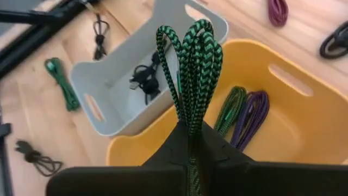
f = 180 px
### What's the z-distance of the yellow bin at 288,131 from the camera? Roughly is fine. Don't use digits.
two hundred four millimetres

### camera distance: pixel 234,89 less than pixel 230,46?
no

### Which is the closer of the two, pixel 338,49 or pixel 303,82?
pixel 303,82

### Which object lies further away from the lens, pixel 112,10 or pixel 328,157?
pixel 112,10

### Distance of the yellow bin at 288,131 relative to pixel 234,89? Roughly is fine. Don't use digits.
seventy-seven millimetres

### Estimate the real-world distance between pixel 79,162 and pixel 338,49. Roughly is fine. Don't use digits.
four hundred millimetres

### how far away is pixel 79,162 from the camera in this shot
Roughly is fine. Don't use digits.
two hundred eighty millimetres

